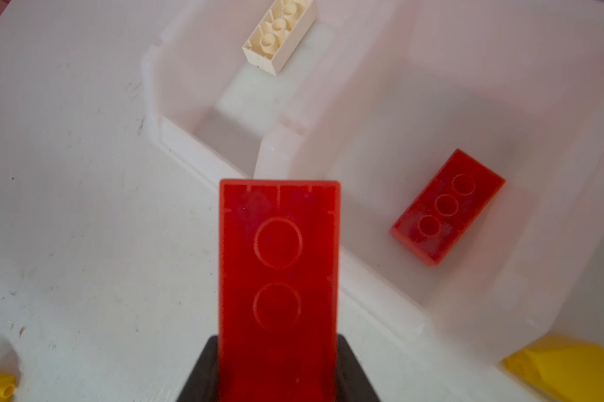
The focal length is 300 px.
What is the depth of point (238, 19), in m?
0.258
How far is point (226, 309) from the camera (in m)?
0.085
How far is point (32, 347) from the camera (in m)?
0.262
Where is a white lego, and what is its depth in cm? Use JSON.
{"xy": [280, 34], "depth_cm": 26.1}
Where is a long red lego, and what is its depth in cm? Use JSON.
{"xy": [278, 299], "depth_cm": 8.4}
